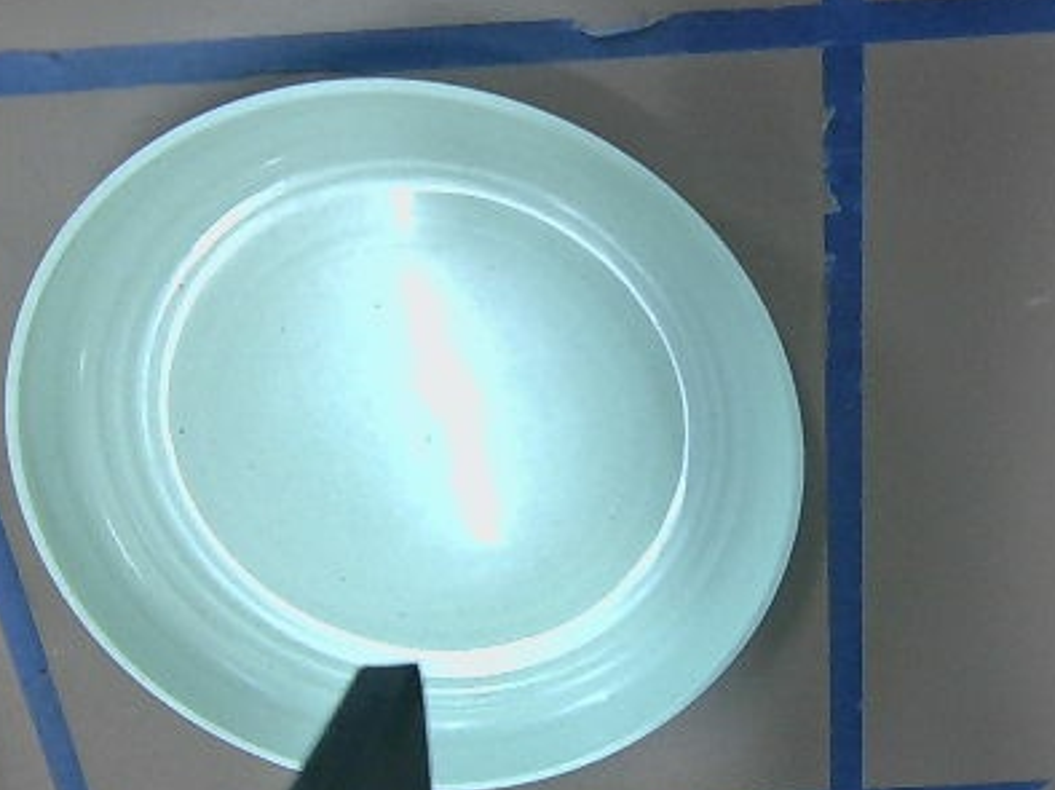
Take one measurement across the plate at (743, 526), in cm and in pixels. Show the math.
Actual span ≈ 19.4 cm
Edges: (10, 363), (802, 499)
Apparent span = √((802 − 10)² + (499 − 363)²) = 804 px
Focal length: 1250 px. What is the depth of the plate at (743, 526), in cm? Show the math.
Distance from the camera = focal length × actual span / apparent span = 1250 × 19.4 / 804 = 30.2 cm
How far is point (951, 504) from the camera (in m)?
0.35
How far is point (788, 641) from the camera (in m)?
0.36
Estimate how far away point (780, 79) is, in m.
0.30
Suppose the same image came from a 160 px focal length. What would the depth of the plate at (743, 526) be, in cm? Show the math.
Distance from the camera = focal length × actual span / apparent span = 160 × 19.4 / 804 = 3.9 cm
